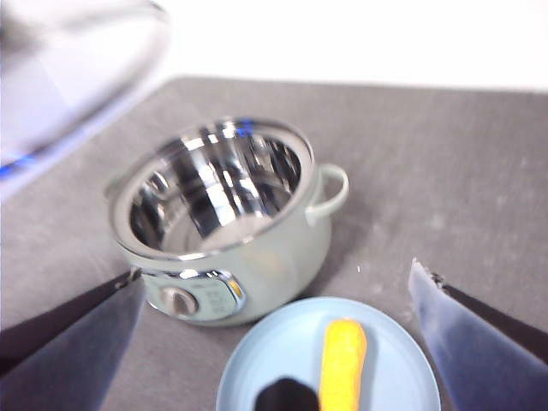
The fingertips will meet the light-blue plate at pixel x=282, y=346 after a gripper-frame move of 0 cm to the right, 21 cm down and 21 cm forward.
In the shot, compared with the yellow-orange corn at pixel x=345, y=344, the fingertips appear higher.
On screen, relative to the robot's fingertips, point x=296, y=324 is lower.
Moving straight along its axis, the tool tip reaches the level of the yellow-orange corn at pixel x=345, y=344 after 18 cm.
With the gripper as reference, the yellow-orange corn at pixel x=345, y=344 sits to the right.
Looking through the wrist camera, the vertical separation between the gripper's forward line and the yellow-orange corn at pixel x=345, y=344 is 18 cm down.
